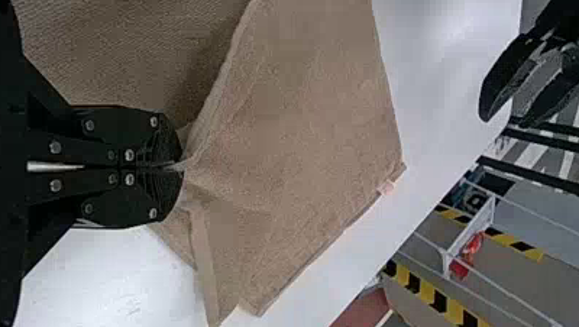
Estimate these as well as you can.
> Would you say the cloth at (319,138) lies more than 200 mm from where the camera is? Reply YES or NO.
YES.
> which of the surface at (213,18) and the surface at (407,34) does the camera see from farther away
The surface at (407,34).
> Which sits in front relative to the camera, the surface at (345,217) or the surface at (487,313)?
The surface at (345,217).
